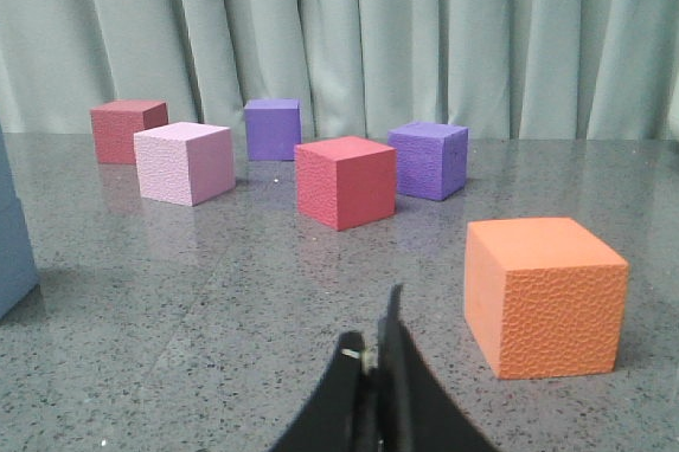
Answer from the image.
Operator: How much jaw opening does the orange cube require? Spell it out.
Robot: eight centimetres
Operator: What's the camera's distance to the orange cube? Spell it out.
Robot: twenty-seven centimetres
